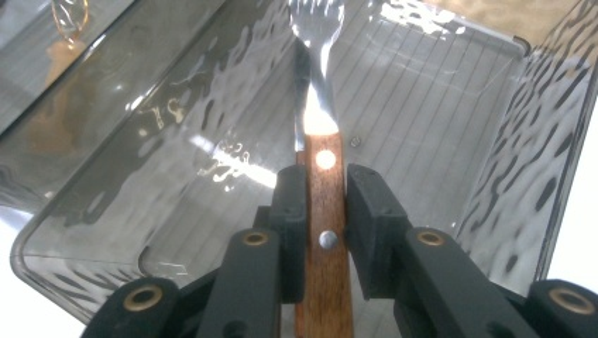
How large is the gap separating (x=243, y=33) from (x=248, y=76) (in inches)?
1.22

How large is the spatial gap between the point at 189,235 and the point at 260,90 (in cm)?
10.3

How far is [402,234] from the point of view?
0.070 metres

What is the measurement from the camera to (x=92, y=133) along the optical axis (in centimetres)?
14.8

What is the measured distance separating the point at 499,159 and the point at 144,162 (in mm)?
181

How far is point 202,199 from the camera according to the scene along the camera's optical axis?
0.183 m

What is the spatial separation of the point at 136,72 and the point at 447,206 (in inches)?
7.25

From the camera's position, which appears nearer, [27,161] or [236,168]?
[27,161]

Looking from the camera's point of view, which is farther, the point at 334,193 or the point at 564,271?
the point at 564,271

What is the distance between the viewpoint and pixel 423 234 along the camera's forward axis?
0.069 m

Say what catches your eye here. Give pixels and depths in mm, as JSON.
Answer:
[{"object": "fork", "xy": [320, 127], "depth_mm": 86}]

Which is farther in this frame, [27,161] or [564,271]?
[564,271]

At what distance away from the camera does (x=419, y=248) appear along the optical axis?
0.064 m

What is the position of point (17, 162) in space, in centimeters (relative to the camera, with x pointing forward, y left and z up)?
(12.3, 11.3, 0.3)

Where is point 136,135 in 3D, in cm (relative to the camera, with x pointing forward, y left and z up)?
(12.4, 6.6, 1.3)

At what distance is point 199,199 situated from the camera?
18.3 cm

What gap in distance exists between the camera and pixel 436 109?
200mm

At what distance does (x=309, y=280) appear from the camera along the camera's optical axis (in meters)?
0.086
